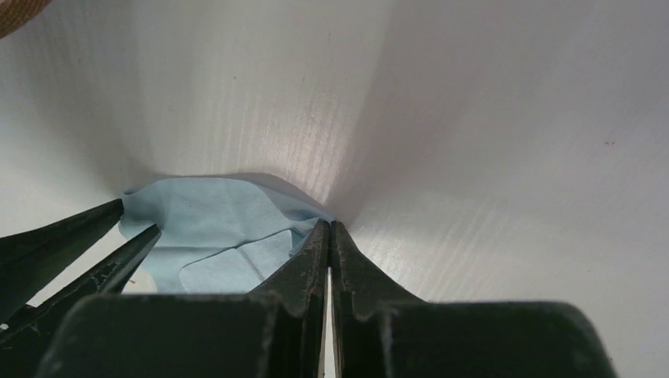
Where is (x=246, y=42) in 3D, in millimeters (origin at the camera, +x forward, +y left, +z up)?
(117, 29, 49)

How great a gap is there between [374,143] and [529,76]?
0.172 ft

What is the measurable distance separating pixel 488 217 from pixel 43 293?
0.237 meters

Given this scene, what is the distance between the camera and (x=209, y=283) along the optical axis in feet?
0.617

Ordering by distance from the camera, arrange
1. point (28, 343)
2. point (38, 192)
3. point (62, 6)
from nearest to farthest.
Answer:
point (28, 343) < point (62, 6) < point (38, 192)

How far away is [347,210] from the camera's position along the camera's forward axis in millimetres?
145

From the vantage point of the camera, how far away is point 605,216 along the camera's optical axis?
124 millimetres

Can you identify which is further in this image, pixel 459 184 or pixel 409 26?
pixel 459 184

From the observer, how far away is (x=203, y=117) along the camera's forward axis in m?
0.136

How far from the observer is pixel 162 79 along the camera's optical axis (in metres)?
0.131

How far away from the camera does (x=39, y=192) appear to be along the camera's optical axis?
7.02 inches

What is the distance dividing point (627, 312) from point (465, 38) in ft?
0.431

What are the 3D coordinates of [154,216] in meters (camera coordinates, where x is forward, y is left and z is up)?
(0.169, 0.087, -0.013)

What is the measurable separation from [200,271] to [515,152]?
157 mm

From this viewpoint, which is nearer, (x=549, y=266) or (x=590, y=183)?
(x=590, y=183)

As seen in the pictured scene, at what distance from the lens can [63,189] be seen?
17.4cm

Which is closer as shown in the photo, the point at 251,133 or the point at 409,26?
the point at 409,26

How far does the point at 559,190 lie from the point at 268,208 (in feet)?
0.365

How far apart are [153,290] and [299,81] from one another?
0.156 m

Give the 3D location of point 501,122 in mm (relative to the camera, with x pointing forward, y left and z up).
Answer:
(114, -54, 22)

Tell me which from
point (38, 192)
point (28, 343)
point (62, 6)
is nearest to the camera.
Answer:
point (28, 343)

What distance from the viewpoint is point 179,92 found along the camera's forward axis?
132 mm

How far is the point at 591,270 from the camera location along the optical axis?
0.447 feet
